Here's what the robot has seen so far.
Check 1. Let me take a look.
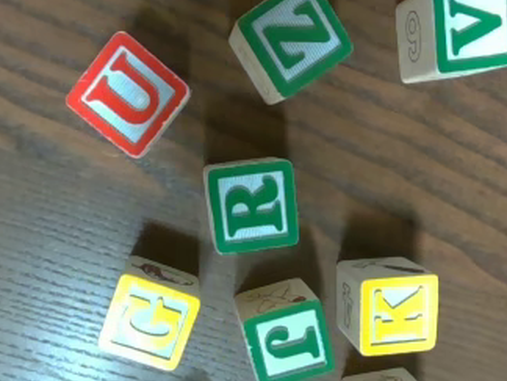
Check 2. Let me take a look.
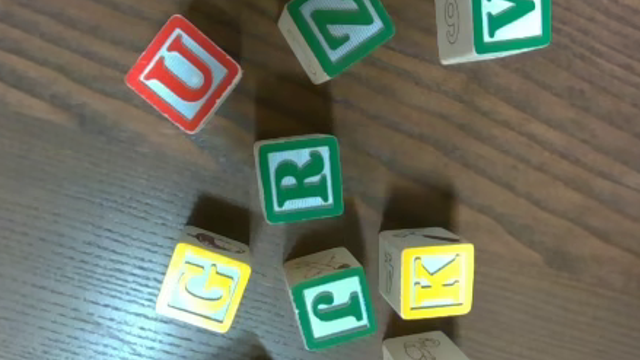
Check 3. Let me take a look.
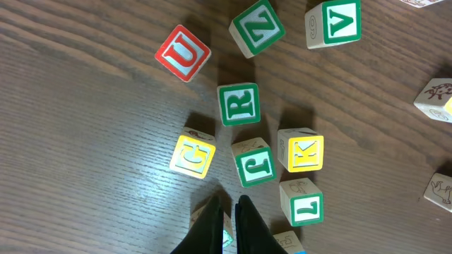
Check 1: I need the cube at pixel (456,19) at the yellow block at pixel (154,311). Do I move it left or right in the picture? Left.
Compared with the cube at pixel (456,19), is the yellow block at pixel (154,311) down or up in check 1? Down.
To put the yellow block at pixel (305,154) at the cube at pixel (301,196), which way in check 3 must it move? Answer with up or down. Down.
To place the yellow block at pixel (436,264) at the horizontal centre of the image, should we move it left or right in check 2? Left.
